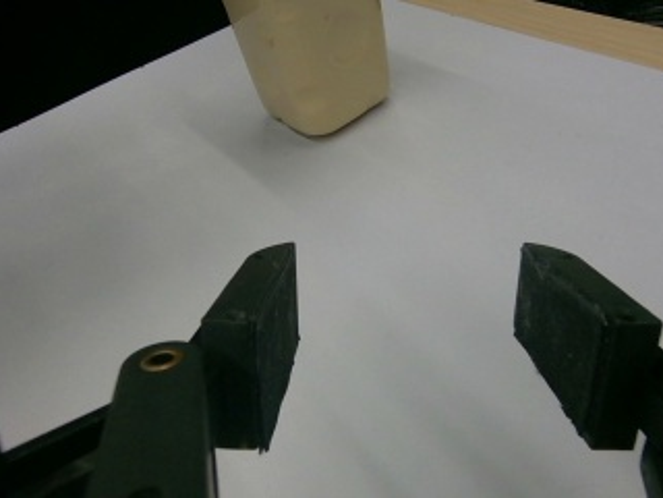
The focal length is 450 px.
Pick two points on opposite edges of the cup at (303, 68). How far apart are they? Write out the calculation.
Actual size: about 9.7 cm
Edge pixels: (247, 68), (388, 68)
Size in the image = 388 - 247 = 141 px
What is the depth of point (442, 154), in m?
0.29
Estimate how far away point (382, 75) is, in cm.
31.4
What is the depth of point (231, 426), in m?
0.07
